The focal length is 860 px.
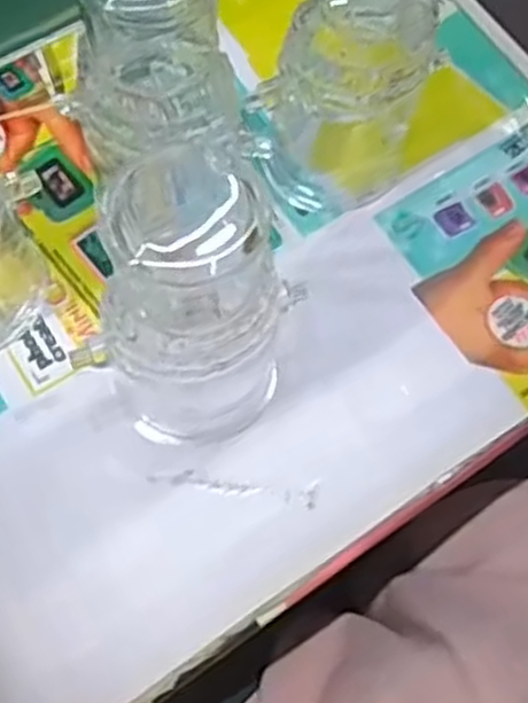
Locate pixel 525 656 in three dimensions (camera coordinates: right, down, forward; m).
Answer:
(0.122, 0.143, 0.413)

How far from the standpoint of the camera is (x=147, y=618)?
1.320ft

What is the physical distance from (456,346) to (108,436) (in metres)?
0.181

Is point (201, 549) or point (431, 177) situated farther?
point (431, 177)

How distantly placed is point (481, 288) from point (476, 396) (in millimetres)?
61

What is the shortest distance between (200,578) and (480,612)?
16.1 cm

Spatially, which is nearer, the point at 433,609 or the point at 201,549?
the point at 201,549

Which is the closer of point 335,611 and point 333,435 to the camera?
point 333,435

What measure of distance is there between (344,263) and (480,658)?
0.671ft

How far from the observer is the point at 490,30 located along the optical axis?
50.7cm

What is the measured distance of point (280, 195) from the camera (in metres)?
0.460

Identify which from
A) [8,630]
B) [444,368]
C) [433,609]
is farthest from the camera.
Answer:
[433,609]

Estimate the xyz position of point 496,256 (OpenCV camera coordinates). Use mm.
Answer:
(126, -52, 464)

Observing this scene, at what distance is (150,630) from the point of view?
1.317 ft

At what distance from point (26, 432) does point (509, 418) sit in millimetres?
235

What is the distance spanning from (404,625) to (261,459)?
145 millimetres

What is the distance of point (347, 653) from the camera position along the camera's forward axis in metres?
0.486

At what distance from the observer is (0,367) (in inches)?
16.82

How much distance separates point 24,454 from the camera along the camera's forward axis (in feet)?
1.351

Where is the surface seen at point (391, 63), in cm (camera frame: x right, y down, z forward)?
(5.6, -12.5, 36.7)

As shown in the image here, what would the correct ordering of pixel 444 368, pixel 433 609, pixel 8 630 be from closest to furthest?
1. pixel 8 630
2. pixel 444 368
3. pixel 433 609

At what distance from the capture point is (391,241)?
1.502ft

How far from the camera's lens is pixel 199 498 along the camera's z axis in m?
0.412
